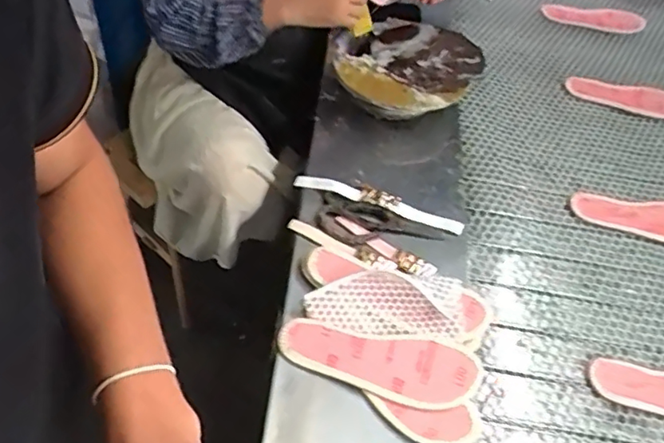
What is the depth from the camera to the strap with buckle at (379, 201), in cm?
84.8
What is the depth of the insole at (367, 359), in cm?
69.0
